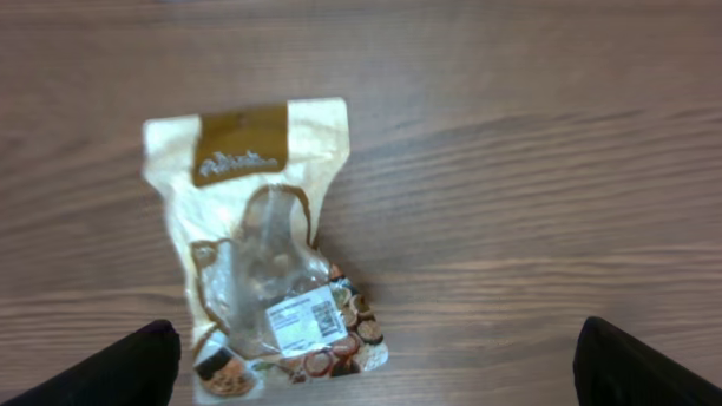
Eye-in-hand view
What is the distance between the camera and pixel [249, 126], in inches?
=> Pixel [249, 126] has a depth from the camera of 11.4 inches.
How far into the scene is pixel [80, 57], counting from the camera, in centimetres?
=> From where the picture was taken, pixel [80, 57] is about 28.8 centimetres away.
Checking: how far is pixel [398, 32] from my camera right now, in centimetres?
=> In this image, the depth of pixel [398, 32] is roughly 30.4 centimetres.
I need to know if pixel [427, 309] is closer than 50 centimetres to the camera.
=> Yes
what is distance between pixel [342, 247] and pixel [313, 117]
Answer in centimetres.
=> The vector from pixel [342, 247] to pixel [313, 117] has a length of 10.4 centimetres.
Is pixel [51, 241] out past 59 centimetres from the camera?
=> No
